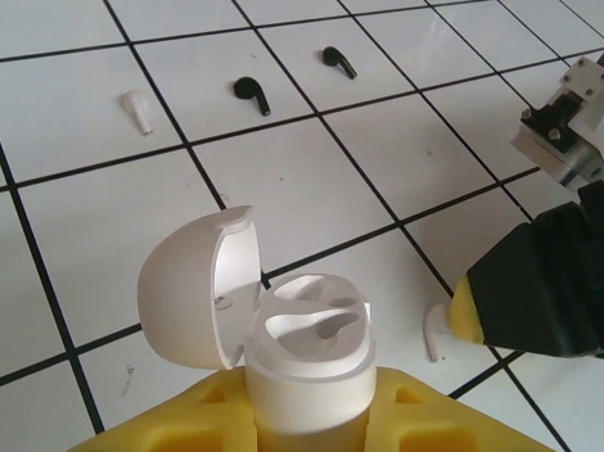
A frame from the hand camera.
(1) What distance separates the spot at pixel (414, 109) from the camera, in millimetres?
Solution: ~393 millimetres
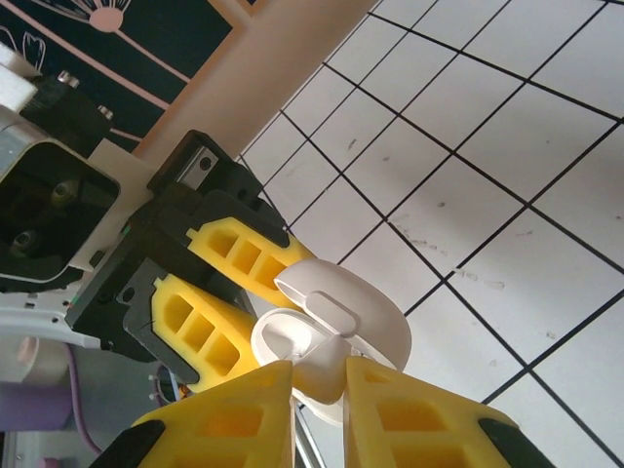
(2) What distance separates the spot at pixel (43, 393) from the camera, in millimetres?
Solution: ~615 millimetres
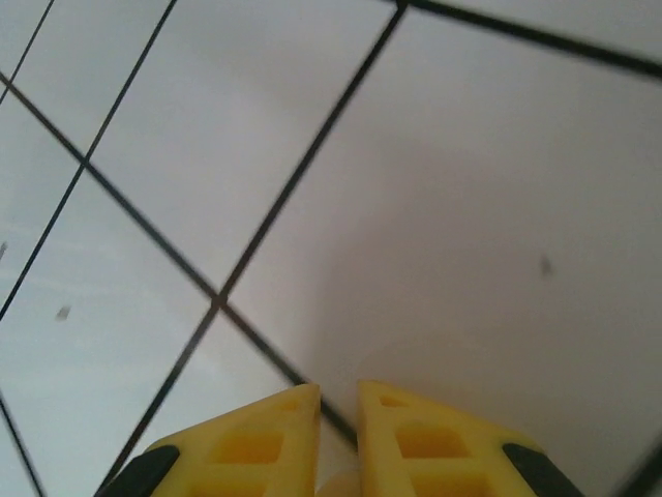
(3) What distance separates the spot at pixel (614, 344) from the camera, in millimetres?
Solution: ~75 millimetres
